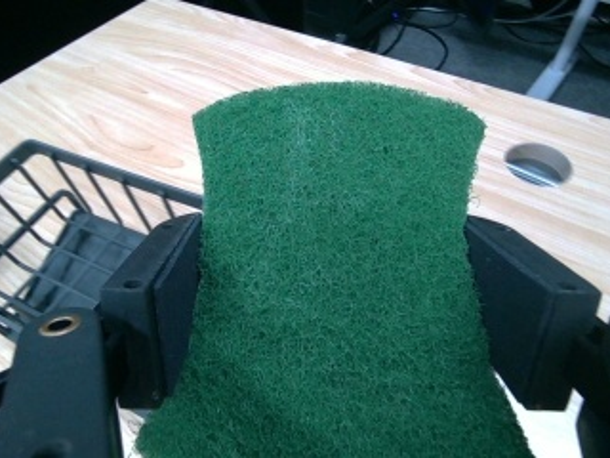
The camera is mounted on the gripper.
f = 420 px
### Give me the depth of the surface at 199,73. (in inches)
about 17.9 inches

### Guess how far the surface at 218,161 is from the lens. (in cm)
about 8.7 centimetres

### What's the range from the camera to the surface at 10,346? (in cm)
about 26.8 centimetres

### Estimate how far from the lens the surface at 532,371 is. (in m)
about 0.070 metres

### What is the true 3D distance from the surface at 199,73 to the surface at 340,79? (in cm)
about 15.6 centimetres

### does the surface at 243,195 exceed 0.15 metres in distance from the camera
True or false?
false

